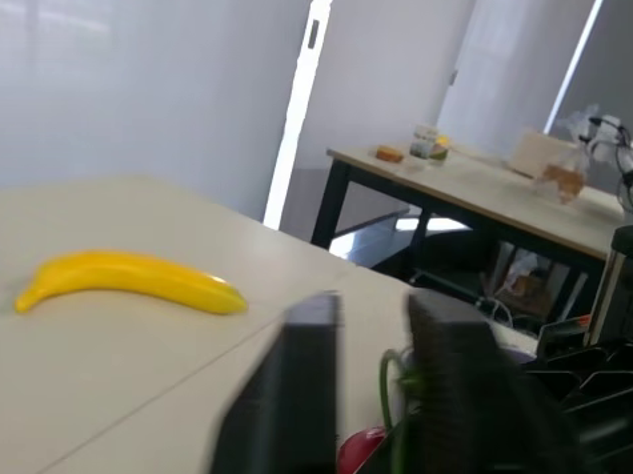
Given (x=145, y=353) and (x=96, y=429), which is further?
(x=145, y=353)

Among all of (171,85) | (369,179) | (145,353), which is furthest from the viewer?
(369,179)

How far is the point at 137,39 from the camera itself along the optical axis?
87.3 centimetres

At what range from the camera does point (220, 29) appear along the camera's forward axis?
3.381 ft

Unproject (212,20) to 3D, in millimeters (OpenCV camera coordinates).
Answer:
(-194, -404, 1004)

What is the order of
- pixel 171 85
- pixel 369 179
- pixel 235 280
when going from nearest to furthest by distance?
pixel 235 280 < pixel 171 85 < pixel 369 179

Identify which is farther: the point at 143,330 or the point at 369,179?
the point at 369,179

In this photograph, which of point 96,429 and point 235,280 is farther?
point 235,280

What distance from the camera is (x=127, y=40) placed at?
2.810 ft

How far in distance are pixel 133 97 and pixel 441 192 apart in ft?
2.302

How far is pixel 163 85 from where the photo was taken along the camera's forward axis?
948 millimetres

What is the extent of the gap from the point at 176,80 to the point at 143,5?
0.143 meters

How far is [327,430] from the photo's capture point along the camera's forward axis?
0.064 m

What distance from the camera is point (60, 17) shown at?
2.470ft

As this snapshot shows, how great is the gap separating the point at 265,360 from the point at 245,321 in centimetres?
41.8

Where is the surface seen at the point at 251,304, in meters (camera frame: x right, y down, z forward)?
(-0.065, 0.068, 0.521)

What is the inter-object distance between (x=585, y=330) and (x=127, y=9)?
0.870m

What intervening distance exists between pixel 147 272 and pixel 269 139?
2.854 feet

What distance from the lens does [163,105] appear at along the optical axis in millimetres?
962

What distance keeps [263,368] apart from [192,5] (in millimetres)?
1000

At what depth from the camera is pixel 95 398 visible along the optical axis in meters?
0.342

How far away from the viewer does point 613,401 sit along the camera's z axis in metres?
0.115

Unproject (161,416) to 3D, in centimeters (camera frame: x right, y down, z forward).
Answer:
(-10.3, 12.0, 34.3)
